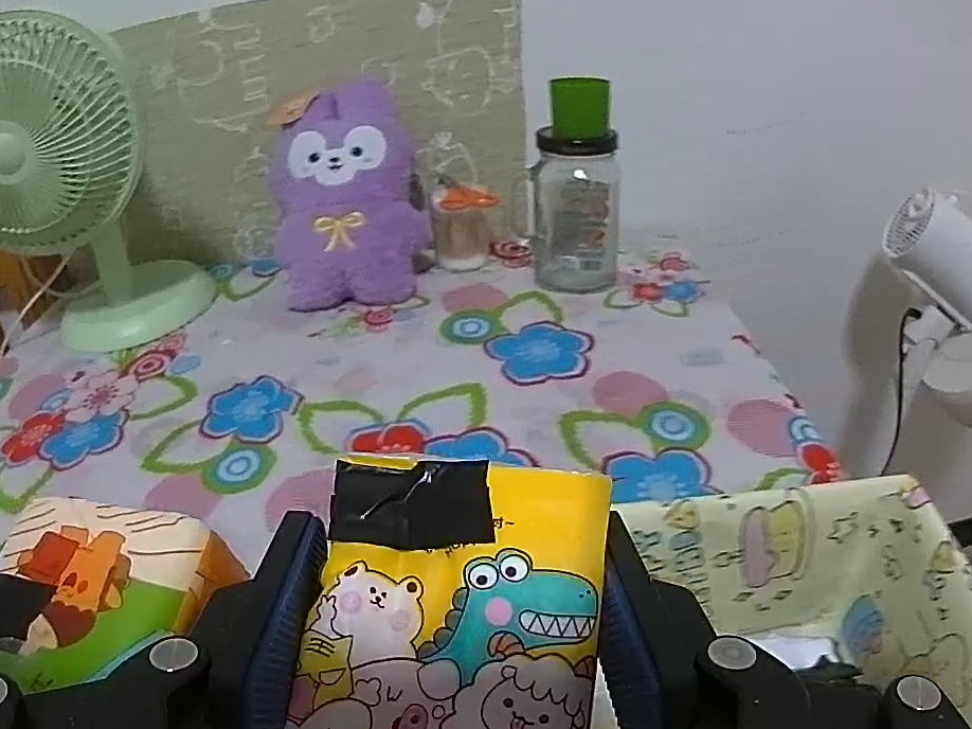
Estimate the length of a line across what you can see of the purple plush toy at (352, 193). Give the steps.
Physical span ≈ 12.4 cm
Endpoints: (276, 200), (409, 188)
Apparent span = √((409 - 276)² + (200 - 188)²) = 134 px
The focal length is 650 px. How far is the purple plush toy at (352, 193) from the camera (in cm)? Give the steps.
Depth = focal length × physical span / apparent span = 650 × 12.4 / 134 = 60.1 cm
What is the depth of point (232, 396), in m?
0.475
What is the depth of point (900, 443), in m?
0.900
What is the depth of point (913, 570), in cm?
19.5
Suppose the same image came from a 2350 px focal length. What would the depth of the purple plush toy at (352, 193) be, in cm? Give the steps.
Depth = focal length × physical span / apparent span = 2350 × 12.4 / 134 = 217.5 cm
